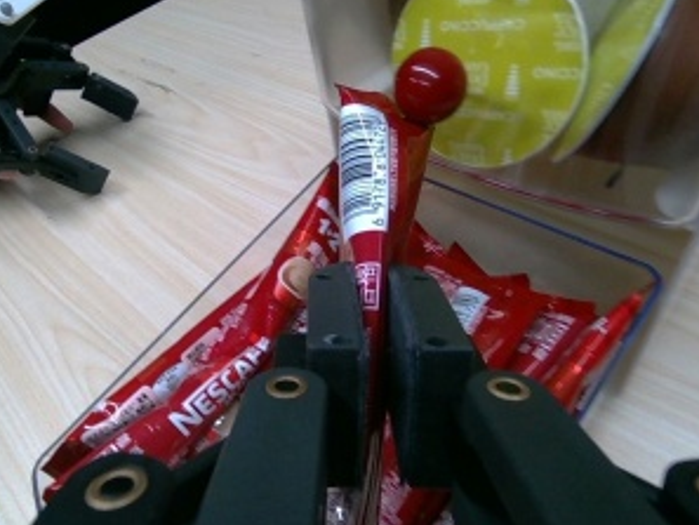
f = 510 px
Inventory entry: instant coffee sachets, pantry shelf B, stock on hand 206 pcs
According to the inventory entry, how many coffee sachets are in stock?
206 pcs
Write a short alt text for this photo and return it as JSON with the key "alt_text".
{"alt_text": "A black robot gripper holding a red sachet above a clear container of similar sachets on a light wooden table"}
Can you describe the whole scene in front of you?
Your black gripper is holding an upright red packet with a barcode, over a clear container filled with more red packets. Behind it is another container with round, patterned lids, and part of another black mechanical gripper shows at the upper left. Everything rests on a pale wood-grain surface.
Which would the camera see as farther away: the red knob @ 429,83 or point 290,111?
point 290,111
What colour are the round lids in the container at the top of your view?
The round lids are yellow-green.
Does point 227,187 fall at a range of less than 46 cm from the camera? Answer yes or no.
Yes.
